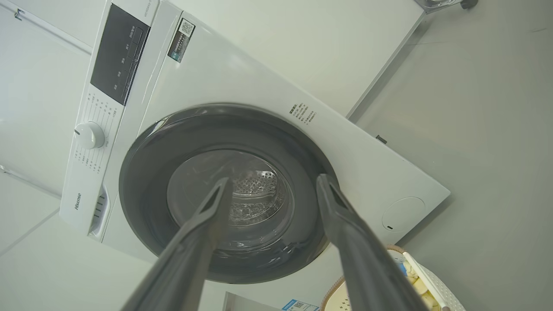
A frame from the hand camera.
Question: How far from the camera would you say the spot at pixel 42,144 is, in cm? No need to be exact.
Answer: 100

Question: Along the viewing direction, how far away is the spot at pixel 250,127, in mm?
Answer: 388

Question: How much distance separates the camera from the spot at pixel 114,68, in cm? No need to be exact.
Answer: 37

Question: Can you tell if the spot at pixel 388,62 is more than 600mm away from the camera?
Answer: Yep.

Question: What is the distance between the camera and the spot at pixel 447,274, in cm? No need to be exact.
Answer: 46

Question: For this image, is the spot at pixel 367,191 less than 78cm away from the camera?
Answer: Yep.

